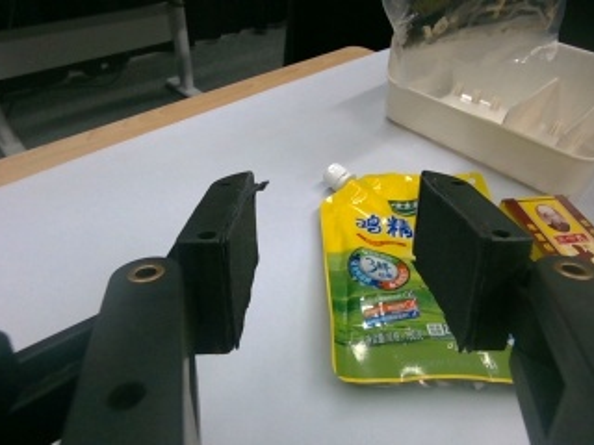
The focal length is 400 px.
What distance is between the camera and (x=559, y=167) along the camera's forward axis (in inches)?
13.47

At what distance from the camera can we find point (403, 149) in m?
0.42

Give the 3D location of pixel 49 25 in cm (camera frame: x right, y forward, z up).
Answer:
(-89.6, 148.3, 71.7)

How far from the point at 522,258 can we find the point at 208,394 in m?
0.19

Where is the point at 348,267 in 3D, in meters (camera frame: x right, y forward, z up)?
(0.034, 0.268, -0.030)

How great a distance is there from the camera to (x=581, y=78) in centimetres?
40.9

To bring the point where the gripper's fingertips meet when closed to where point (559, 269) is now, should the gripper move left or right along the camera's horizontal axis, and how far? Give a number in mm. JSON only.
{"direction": "right", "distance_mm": 40}

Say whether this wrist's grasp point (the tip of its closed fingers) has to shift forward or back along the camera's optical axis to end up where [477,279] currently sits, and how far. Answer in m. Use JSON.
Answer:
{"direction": "back", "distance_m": 0.028}

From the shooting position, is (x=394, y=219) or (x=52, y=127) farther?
(x=52, y=127)

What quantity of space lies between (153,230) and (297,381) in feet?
0.53

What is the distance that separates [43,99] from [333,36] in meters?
1.34

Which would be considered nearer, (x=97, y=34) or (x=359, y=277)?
(x=359, y=277)

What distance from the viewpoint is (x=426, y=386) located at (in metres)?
0.23

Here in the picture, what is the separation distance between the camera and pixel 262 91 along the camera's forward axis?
0.52m

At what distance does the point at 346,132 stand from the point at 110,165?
0.24m

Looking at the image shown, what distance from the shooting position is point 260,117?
1.487 feet

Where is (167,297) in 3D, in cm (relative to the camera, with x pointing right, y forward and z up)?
(-2.3, 7.2, -1.3)

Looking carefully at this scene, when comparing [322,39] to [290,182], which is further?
[322,39]

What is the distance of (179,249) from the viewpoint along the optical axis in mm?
81

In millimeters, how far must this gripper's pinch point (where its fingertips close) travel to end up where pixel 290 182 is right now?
261

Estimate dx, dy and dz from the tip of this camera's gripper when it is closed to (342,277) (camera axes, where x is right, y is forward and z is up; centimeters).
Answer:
(2.1, 15.5, -4.0)

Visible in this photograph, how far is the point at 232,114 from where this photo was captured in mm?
457

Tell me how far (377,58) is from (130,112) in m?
1.48

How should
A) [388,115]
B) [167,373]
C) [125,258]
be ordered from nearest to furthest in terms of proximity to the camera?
[167,373] < [125,258] < [388,115]

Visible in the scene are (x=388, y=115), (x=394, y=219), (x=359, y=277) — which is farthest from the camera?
(x=388, y=115)

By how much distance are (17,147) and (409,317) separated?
5.577 ft

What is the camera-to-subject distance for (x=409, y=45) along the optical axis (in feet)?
1.33
